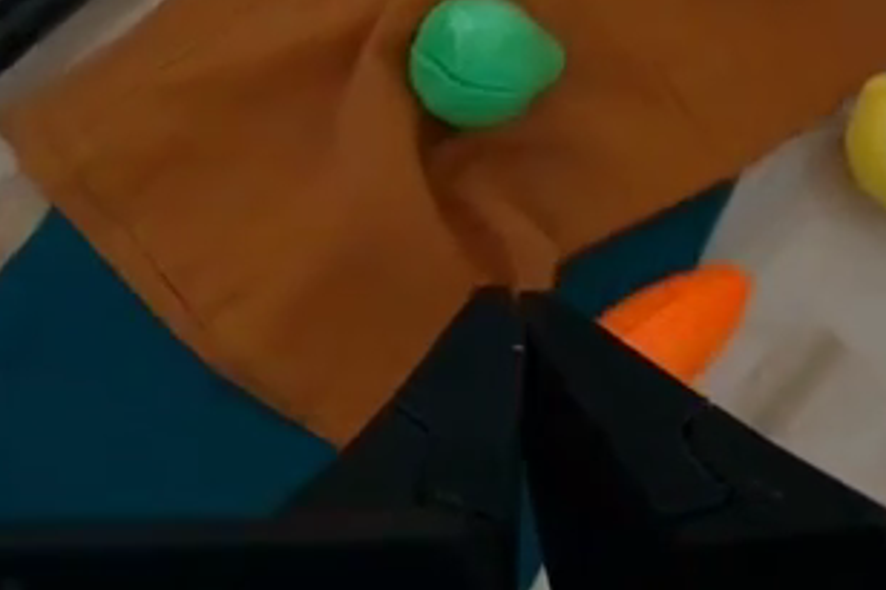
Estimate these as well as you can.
Is the green fruit at pixel (481, 53) over 3 cm wide? Write 1 for yes and 0 for no. 1
Which way in the image, up or down, should the robot move the orange cloth at pixel (303, 217) to put it at the green fruit at pixel (481, 53)? up
In the photo, is the green fruit at pixel (481, 53) right or left of the orange cloth at pixel (303, 217)? right
